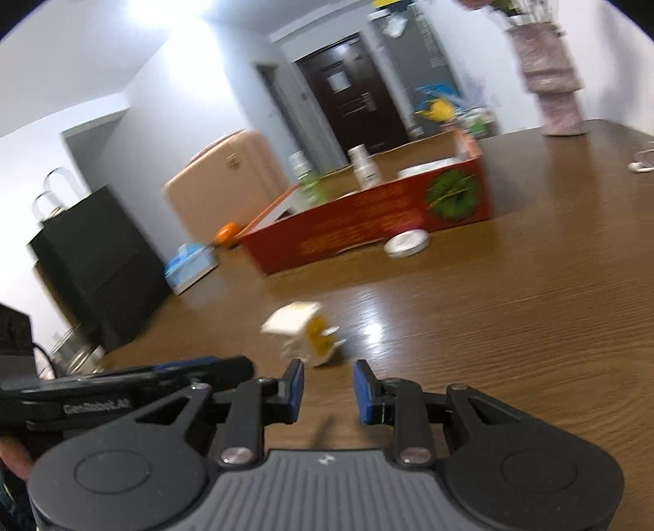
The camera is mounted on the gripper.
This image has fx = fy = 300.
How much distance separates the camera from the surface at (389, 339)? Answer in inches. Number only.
8.6
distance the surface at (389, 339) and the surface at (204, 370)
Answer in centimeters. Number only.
13.3
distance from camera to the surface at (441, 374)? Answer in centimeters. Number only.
17.2
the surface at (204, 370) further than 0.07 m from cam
yes
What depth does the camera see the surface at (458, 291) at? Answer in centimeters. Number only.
22.4
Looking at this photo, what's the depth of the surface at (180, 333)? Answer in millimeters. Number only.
414
